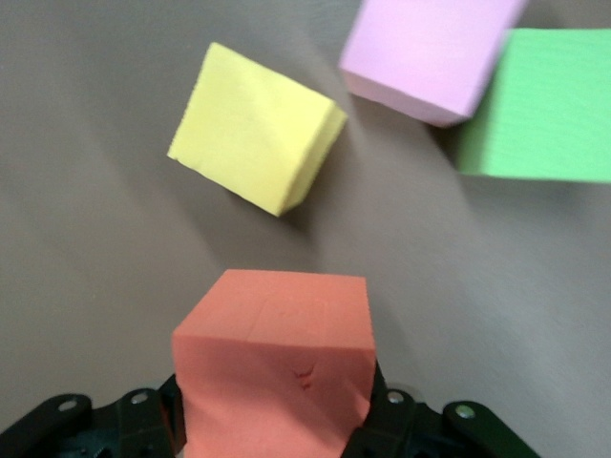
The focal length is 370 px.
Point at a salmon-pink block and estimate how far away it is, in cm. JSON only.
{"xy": [274, 350], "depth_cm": 11.1}
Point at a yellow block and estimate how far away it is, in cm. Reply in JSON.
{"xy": [258, 133], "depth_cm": 17.3}
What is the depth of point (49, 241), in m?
0.28
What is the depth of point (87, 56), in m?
0.24
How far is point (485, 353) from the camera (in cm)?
23.9
